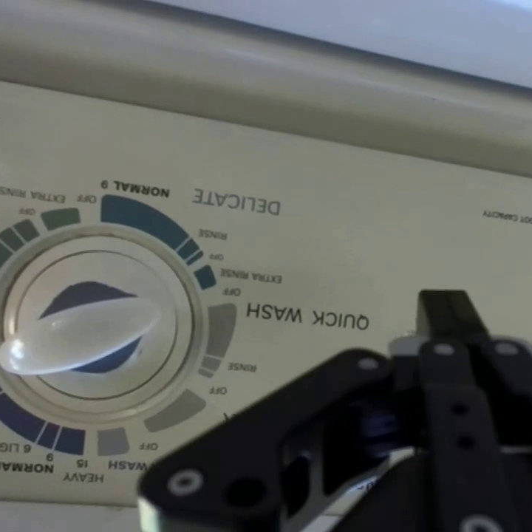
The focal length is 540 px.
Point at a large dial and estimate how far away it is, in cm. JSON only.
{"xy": [94, 324], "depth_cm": 16.5}
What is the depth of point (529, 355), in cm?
12.7
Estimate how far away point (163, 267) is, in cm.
19.7
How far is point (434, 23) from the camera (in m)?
0.198
